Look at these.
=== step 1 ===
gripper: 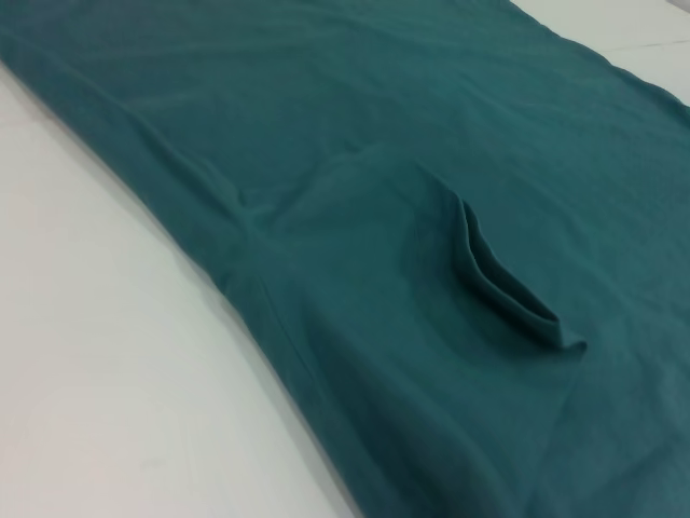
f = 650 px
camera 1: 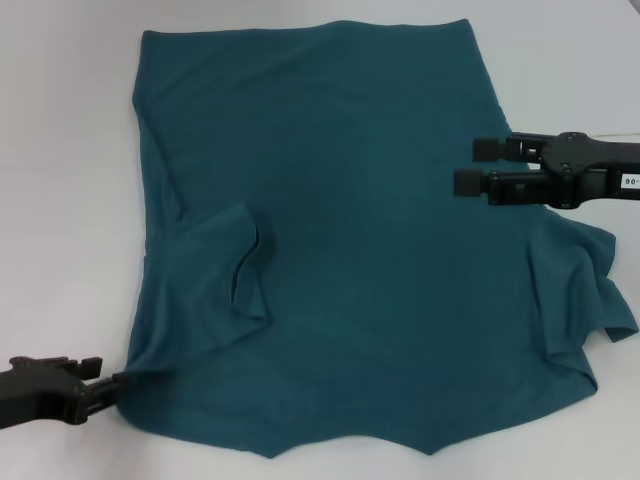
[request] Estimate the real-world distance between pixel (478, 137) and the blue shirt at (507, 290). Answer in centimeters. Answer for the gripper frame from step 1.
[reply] 18.7 cm.
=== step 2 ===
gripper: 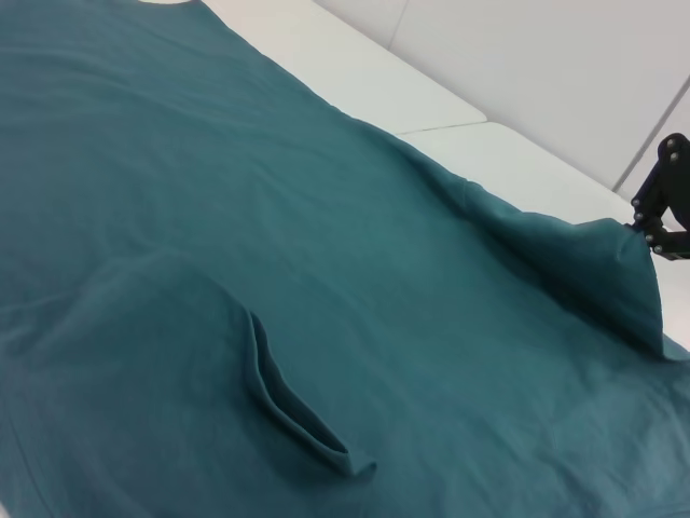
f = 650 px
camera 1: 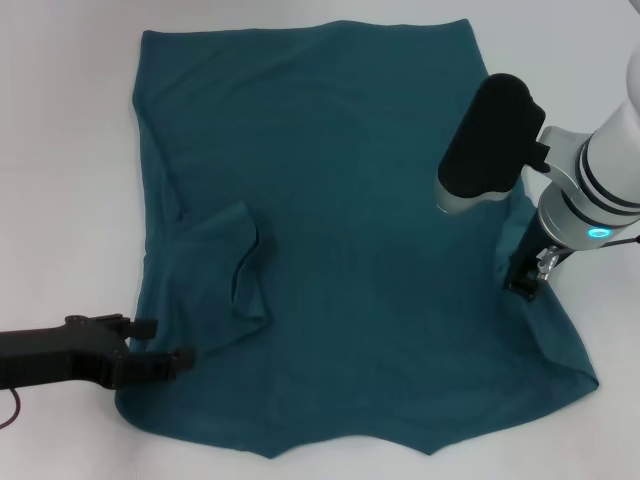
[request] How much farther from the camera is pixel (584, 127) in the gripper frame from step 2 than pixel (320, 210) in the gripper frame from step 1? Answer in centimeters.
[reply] 45.0 cm.
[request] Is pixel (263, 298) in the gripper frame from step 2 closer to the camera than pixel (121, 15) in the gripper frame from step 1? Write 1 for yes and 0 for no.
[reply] 1
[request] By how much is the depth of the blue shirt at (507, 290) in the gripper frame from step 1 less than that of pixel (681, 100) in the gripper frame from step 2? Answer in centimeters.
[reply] 42.4 cm.
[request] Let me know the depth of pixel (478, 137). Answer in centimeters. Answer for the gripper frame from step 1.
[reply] 45.3 cm.
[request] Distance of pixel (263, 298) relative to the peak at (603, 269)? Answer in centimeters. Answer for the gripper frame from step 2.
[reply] 24.9 cm.
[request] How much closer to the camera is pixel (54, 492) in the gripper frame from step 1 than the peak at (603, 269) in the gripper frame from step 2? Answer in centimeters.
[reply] 25.4 cm.
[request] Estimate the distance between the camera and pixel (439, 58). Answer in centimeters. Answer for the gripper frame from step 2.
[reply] 89.2 cm.
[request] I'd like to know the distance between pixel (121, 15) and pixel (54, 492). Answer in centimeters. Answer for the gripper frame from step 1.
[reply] 37.7 cm.
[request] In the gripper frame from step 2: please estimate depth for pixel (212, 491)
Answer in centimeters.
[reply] 26.6 cm.
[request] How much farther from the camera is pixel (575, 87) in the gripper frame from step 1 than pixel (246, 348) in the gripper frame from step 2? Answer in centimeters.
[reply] 23.7 cm.
